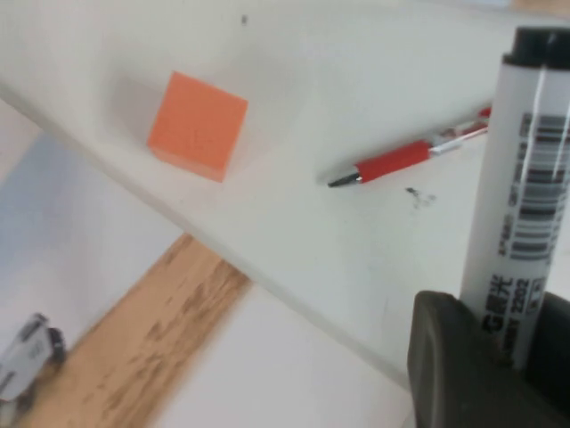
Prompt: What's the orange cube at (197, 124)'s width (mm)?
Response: Looks like 37 millimetres.

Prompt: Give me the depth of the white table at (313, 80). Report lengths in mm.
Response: That's 279 millimetres.

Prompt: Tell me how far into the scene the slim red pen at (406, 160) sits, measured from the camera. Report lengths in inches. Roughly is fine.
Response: The depth is 11 inches.

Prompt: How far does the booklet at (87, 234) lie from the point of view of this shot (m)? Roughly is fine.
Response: 0.26 metres or so.

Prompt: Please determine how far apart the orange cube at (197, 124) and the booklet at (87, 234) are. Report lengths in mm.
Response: Around 75 millimetres, point to point.

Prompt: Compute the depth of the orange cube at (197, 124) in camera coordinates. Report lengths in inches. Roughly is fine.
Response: About 10 inches.

